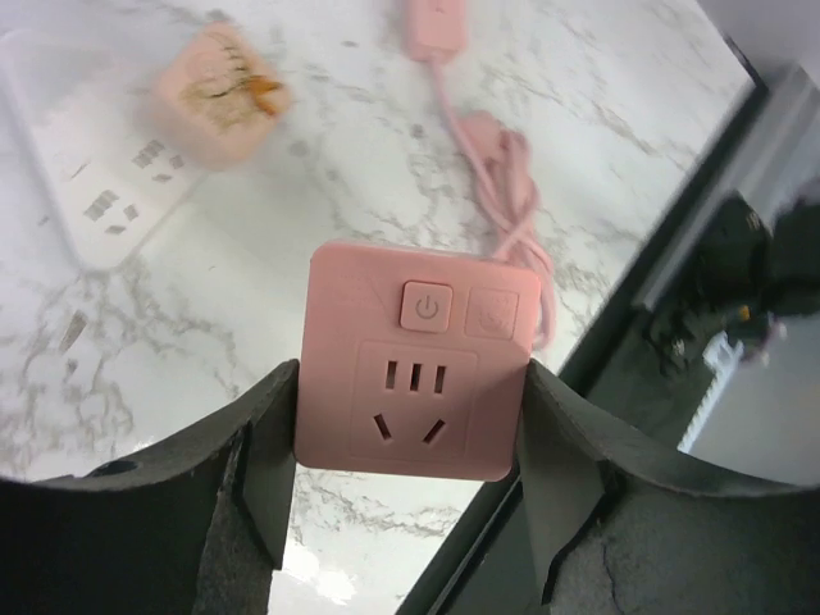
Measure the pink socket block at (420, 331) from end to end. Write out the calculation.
Real size: about 5.9 cm
Endpoints: (407, 474), (428, 250)
Apparent size = sqrt((428 - 407)^2 + (474 - 250)^2) = 225 px
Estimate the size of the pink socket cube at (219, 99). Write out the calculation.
Real size: about 6.8 cm
Endpoints: (175, 144), (260, 59)
Apparent size = sqrt((260 - 175)^2 + (144 - 59)^2) = 120 px
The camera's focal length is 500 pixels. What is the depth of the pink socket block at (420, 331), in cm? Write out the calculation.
Distance from the camera = focal length * real size / apparent size = 500 * 5.9 / 225 = 13.1 cm
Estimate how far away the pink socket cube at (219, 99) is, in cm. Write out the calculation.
Distance from the camera = focal length * real size / apparent size = 500 * 6.8 / 120 = 28.3 cm
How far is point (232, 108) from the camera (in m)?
0.268
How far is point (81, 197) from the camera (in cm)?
28.6
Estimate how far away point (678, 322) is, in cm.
47.8
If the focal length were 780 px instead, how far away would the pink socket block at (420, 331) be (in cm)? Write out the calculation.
Distance from the camera = focal length * real size / apparent size = 780 * 5.9 / 225 = 20.5 cm
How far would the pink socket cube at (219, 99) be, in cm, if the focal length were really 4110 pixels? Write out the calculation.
Distance from the camera = focal length * real size / apparent size = 4110 * 6.8 / 120 = 232.9 cm
